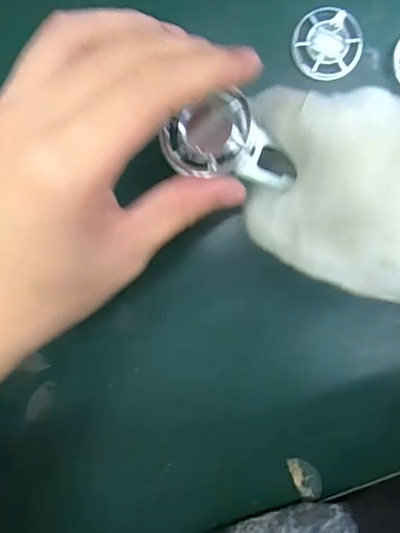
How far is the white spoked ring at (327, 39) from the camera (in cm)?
31.0
